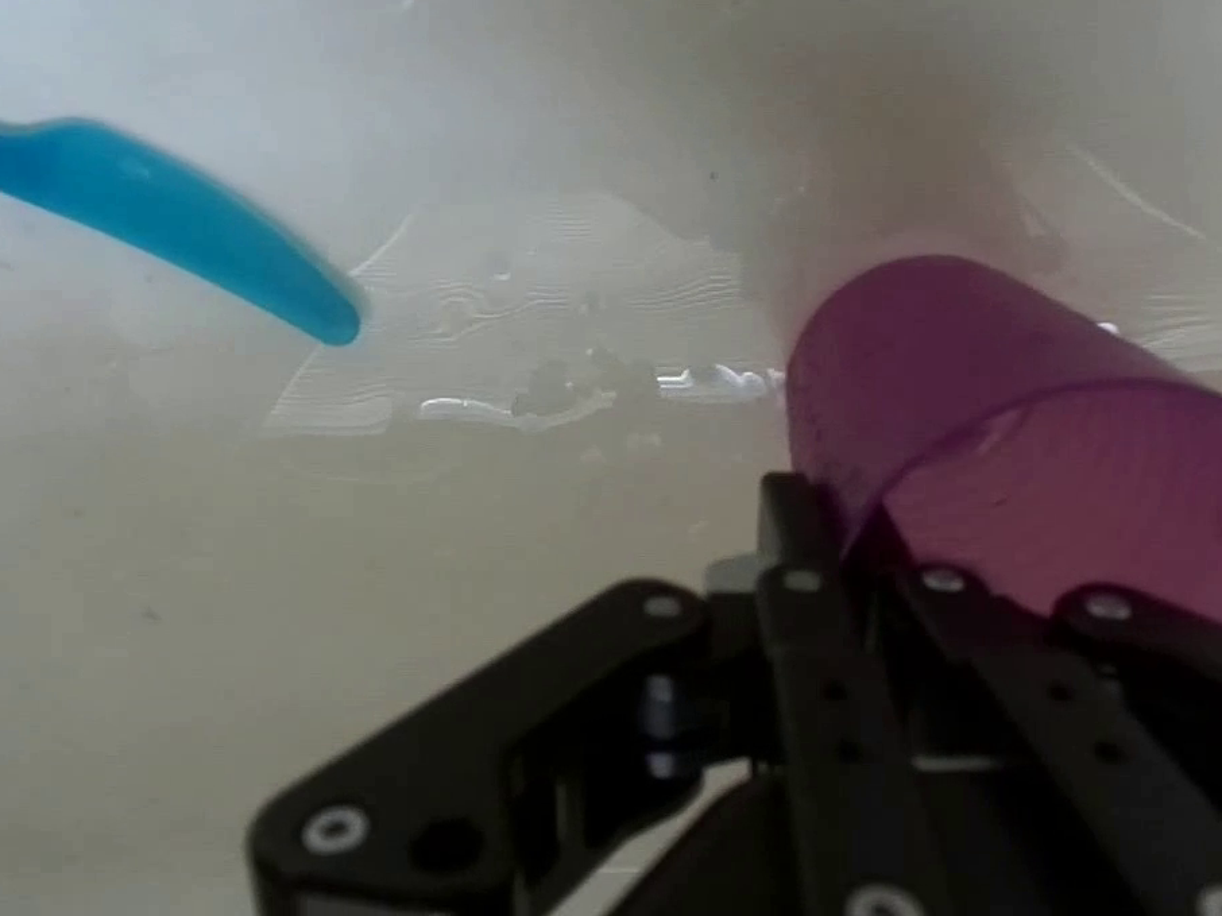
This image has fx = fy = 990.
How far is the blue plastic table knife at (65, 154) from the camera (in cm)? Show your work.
True size ≈ 2.2 cm
Edges: (43, 209), (81, 118)
Size in the image = √((81 - 43)² + (209 - 118)²) = 99 px
Distance = focal length × true size / size in the image = 990 × 2.2 / 99 = 22.0 cm
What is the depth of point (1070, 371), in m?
0.14
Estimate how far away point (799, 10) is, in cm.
19.4
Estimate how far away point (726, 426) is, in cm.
24.0
